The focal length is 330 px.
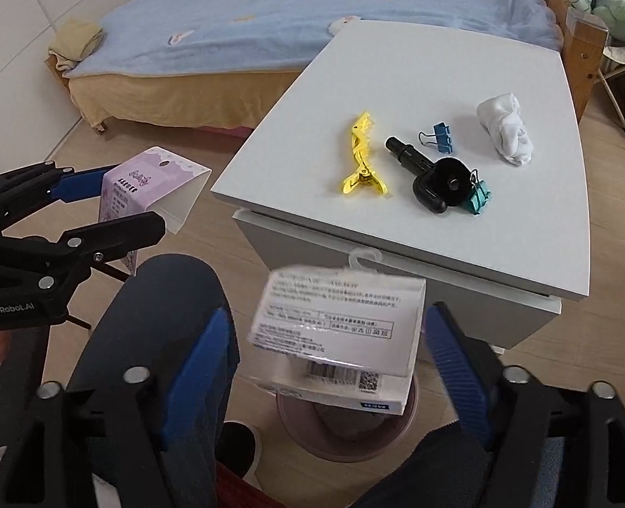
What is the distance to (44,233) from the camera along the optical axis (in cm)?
113.1

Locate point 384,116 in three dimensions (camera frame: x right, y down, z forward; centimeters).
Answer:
(7.3, -13.8, 30.9)

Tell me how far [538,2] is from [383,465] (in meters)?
1.04

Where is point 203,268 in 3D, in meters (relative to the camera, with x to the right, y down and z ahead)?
(-0.121, 0.017, 0.354)

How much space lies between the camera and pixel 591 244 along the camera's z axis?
0.64m

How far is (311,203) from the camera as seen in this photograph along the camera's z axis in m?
0.28

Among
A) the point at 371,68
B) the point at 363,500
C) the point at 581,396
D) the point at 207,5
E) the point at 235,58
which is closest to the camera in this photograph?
the point at 581,396

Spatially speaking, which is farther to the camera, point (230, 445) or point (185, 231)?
point (185, 231)

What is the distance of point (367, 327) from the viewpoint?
114mm

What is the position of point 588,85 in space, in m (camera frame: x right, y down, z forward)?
(0.442, -0.258, 0.337)

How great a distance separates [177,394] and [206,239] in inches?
34.90

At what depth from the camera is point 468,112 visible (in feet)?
0.95

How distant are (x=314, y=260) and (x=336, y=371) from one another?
236 mm

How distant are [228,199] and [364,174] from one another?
0.13 meters

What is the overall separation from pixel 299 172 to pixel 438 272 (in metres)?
0.15

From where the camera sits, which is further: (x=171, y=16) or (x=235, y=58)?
(x=171, y=16)

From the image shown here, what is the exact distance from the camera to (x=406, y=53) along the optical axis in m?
0.36

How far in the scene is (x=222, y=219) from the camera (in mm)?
939

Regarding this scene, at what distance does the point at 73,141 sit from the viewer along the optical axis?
58.51 inches

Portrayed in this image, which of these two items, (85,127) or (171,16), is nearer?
(171,16)

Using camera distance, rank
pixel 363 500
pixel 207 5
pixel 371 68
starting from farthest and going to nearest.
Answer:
pixel 207 5 → pixel 371 68 → pixel 363 500

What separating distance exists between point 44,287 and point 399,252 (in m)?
0.23

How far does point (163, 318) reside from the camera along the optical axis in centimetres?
28.8
